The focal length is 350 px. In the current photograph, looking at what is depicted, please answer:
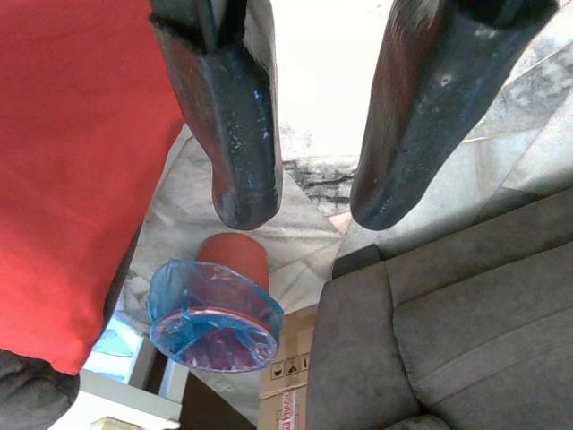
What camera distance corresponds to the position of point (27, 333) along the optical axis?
0.28m

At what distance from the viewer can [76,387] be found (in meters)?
0.36

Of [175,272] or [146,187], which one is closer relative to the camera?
[146,187]

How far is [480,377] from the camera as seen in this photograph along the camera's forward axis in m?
0.55

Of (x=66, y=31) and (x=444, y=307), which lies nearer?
(x=66, y=31)

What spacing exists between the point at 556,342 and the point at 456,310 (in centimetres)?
14.6

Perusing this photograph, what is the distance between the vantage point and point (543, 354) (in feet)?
1.69

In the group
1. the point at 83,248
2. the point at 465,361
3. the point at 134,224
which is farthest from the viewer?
the point at 465,361

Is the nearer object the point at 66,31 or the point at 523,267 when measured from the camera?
the point at 66,31

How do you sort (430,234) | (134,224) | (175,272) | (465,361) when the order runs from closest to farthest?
1. (134,224)
2. (465,361)
3. (175,272)
4. (430,234)

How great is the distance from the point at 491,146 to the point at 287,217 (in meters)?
0.47

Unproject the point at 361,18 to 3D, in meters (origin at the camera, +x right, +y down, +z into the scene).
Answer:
(0.119, -0.330, 0.574)

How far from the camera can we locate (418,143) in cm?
6.4

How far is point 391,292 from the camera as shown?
767 mm

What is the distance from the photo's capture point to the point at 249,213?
87 millimetres

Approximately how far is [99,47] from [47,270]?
25.1cm

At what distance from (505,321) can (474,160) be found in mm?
348

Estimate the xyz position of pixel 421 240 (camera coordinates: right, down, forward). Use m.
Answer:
(0.338, 0.054, 0.898)

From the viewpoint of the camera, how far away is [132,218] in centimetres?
37.3

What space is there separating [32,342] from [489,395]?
2.006 feet

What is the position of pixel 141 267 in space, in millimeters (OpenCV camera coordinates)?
(-425, 139, 1015)

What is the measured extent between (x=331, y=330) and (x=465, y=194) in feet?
1.42

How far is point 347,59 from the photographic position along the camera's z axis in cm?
61.8
